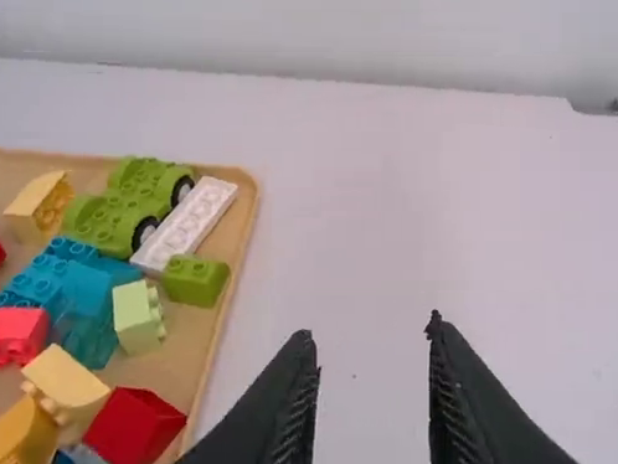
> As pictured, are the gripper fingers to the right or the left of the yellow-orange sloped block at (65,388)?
right
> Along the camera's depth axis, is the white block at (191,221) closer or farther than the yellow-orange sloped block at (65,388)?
farther
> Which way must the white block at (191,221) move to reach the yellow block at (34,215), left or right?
left
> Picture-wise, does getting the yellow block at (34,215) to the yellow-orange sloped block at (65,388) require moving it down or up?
down
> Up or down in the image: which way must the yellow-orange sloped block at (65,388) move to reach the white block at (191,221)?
up
